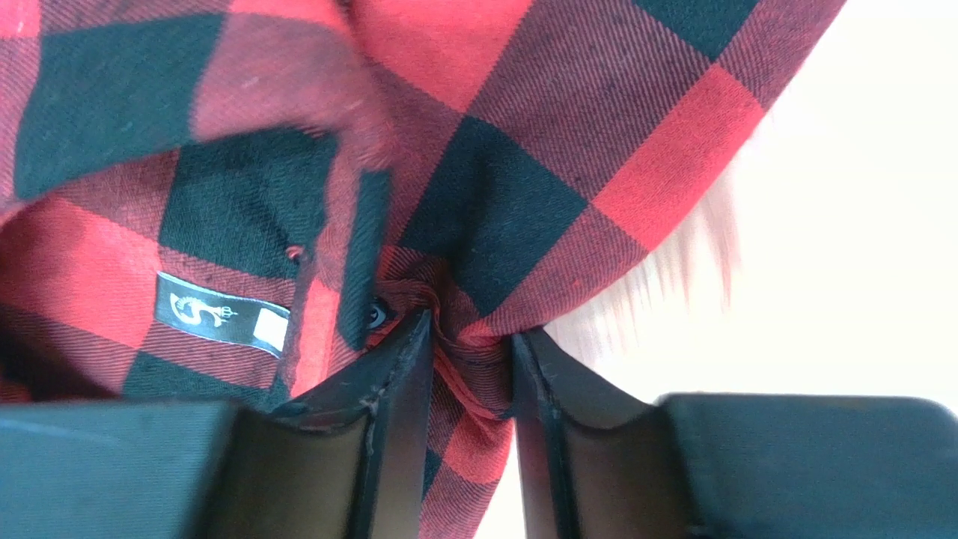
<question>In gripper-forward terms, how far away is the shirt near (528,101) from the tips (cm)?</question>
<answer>2.3 cm</answer>
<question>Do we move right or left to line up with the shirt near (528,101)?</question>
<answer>Right</answer>
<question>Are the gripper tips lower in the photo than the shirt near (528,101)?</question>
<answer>Yes</answer>
